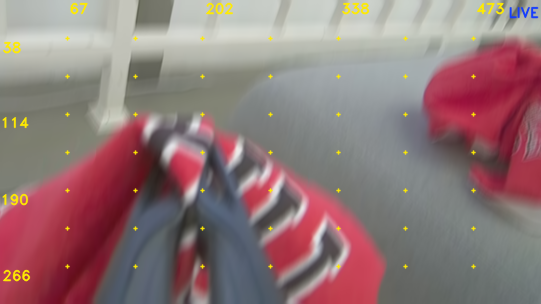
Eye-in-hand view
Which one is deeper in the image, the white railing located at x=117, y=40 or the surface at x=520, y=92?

The white railing located at x=117, y=40.

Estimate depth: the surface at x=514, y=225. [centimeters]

43 cm.

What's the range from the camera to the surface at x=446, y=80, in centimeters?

48 cm.

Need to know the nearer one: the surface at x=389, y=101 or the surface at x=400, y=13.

The surface at x=389, y=101.

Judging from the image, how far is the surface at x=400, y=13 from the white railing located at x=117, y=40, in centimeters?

96 cm.

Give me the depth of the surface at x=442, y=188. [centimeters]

45 cm.

